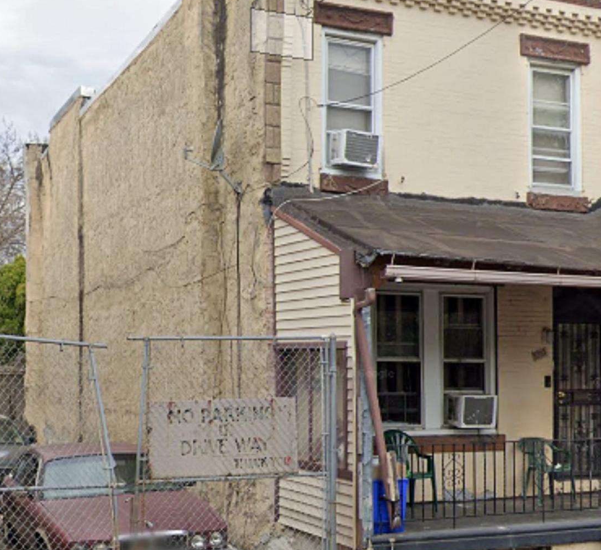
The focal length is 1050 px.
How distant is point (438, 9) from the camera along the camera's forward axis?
12.8 meters

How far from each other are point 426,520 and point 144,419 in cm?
306

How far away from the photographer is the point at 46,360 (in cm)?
2174

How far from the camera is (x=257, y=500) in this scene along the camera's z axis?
11907mm

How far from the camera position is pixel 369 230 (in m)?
10.3

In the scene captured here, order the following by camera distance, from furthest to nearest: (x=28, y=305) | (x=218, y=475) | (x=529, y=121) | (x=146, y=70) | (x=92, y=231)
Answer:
1. (x=28, y=305)
2. (x=92, y=231)
3. (x=146, y=70)
4. (x=529, y=121)
5. (x=218, y=475)

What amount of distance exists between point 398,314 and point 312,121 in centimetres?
243

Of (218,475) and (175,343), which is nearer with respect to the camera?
(218,475)

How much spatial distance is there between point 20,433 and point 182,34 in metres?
6.03

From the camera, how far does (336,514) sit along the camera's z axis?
10043 millimetres

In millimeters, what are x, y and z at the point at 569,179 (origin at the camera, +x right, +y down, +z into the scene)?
(3498, -1245, 13441)

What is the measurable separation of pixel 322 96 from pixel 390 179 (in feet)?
4.12

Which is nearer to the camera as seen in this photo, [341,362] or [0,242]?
[341,362]

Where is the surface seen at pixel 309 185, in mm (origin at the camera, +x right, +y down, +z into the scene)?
(98, -1019, 11894)

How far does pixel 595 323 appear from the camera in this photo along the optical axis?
42.3 feet

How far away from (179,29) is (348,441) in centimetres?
679

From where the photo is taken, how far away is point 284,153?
1176cm

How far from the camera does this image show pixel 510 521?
10402mm

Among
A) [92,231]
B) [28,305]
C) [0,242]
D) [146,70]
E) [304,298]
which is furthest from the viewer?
[0,242]

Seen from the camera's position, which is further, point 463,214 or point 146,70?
point 146,70

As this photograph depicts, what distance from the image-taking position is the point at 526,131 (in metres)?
13.1

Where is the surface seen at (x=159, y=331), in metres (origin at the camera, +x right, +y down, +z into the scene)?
(-2.02, 0.81, 15.21)

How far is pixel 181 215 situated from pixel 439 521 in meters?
5.86
